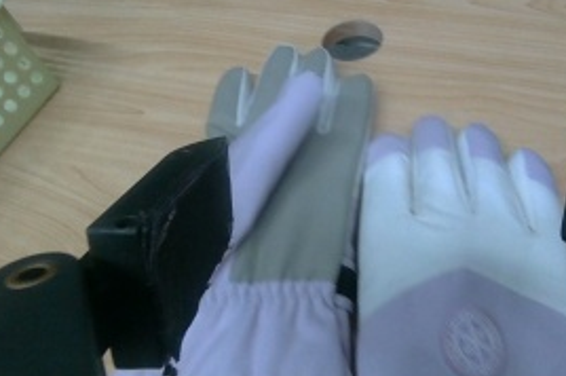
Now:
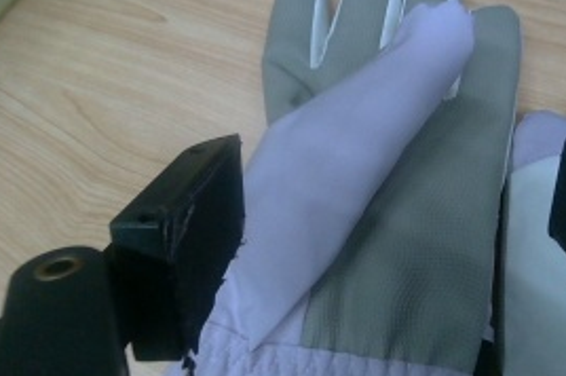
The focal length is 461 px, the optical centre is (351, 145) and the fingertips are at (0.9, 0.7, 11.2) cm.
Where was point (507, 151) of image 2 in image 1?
[362, 158]
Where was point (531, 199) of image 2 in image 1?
[376, 183]
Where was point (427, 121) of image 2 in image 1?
[301, 145]
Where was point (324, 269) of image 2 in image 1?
[243, 236]
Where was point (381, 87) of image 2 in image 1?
[268, 125]
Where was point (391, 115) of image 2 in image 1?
[275, 140]
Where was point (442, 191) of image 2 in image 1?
[318, 184]
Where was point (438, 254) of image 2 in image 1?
[314, 219]
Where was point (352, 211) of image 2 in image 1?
[258, 199]
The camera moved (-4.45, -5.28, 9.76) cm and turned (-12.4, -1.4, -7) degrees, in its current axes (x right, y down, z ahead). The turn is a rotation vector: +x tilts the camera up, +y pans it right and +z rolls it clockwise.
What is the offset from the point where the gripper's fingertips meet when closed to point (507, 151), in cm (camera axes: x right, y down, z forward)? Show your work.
In image 1: (362, 158)
Lens distortion: small
With the camera's turn undone = (362, 158) rotated by (12.4, 1.4, 7) degrees = (378, 59)
Disparity in x = 378 - 507 = -129 px
Pixels from centre = 378 - 351 = 27 px
Depth = (focal length × move right - pixels from centre × move ahead) / disparity = (461 × (-4.45) - 27 × 9.76) / (-129) = (-2051.45 - 263.52) / (-129) = -2314.97 / (-129) = 17.9 cm
Right of the camera = (x - centre x) × depth / focal length = (507 - 351) × 17.9 / 461 = 6.1 cm
Down from the camera = (y - centre y) × depth / focal length = (151 - 145) × 17.9 / 461 = 0.2 cm
From the fingertips = (right, down, depth) - fingertips = (6.1, 0.2, 17.9) - (0.9, 0.7, 11.2) = (5.2, -0.5, 6.7) cm
Would the fingertips close on that exact spot? no
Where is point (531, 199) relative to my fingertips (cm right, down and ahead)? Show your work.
In image 1: (376, 183)
Lens distortion: small
With the camera's turn undone = (376, 183) rotated by (12.4, 1.4, 7) degrees = (389, 86)
Disparity in x = 389 - 531 = -142 px
Pixels from centre = 389 - 351 = 38 px
Depth = (focal length × move right - pixels from centre × move ahead) / disparity = (461 × (-4.45) - 38 × 9.76) / (-142) = (-2051.45 - 370.88) / (-142) = -2422.33 / (-142) = 17.1 cm
Right of the camera = (x - centre x) × depth / focal length = (531 - 351) × 17.1 / 461 = 6.7 cm
Down from the camera = (y - centre y) × depth / focal length = (199 - 145) × 17.1 / 461 = 2.0 cm
From the fingertips = (right, down, depth) - fingertips = (6.7, 2.0, 17.1) - (0.9, 0.7, 11.2) = (5.8, 1.3, 5.9) cm
Would the fingertips close on that exact spot? no
